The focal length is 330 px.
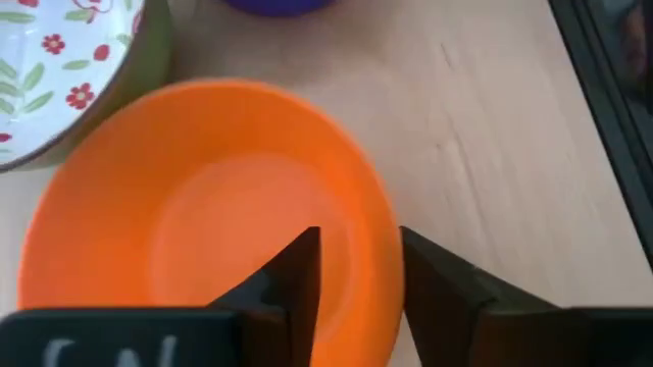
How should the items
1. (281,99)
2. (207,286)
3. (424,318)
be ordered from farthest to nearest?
1. (207,286)
2. (281,99)
3. (424,318)

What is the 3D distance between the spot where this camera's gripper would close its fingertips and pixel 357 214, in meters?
0.017

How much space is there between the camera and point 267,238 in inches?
5.35

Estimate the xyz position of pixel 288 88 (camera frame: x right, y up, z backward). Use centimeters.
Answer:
(-2.0, 4.8, -15.8)

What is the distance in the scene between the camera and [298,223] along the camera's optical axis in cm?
13.5

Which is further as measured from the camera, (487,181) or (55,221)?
(487,181)

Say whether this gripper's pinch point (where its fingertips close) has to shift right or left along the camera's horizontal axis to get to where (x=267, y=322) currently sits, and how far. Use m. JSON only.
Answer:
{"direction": "left", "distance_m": 0.019}

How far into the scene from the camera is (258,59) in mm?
161

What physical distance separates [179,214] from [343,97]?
0.090 metres

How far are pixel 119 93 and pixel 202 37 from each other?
7.0 cm

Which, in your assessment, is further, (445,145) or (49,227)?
(445,145)

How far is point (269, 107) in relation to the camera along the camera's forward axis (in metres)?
0.111

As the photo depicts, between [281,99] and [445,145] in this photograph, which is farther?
[445,145]

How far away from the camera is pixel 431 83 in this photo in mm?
153

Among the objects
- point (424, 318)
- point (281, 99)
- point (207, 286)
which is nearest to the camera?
point (424, 318)

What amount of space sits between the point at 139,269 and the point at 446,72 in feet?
0.520

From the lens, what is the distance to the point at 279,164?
0.444 ft

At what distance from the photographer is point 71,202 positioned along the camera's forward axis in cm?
11.2

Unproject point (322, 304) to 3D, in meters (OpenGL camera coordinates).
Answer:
(-0.002, -0.046, -0.131)

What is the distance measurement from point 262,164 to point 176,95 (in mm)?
42

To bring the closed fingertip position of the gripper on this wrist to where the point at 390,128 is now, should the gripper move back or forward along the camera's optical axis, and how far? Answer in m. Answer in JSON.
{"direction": "forward", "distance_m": 0.043}

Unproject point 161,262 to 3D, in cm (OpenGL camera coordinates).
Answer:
(-7.0, -3.1, -13.8)

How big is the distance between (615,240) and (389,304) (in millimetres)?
113

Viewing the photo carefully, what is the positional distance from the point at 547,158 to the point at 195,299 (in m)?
0.164

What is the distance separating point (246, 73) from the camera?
0.526 feet

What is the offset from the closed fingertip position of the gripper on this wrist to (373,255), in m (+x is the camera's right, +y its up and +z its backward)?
(0.005, -0.004, -0.005)

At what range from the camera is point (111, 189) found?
0.120m
